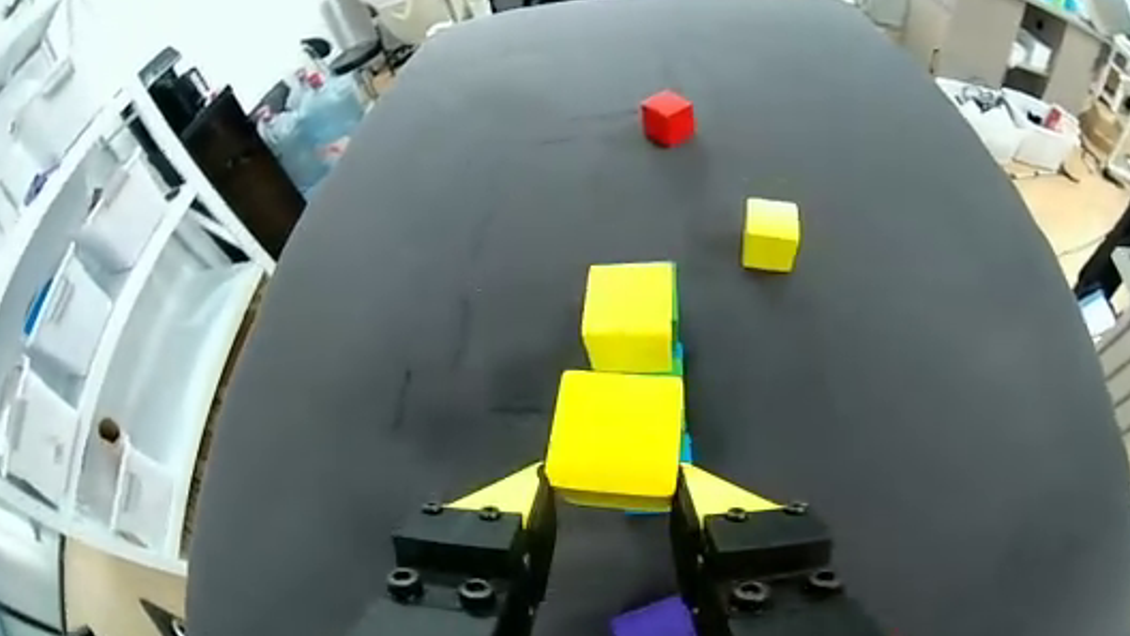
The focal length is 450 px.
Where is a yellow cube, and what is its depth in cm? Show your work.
Position in the image: (617, 422)
Edge pixels: (550, 433), (679, 446)
Size in pixels = sqrt((679 - 550)**2 + (446 - 433)**2) = 130 px
Actual size ~ 3.2 cm
Depth = focal length * actual size / size in pixels = 450 * 3.2 / 130 = 11.1 cm
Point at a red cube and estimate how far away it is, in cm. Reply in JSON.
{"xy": [668, 116], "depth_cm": 31.9}
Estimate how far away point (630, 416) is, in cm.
11.0
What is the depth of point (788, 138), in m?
0.338
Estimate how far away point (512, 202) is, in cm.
32.7
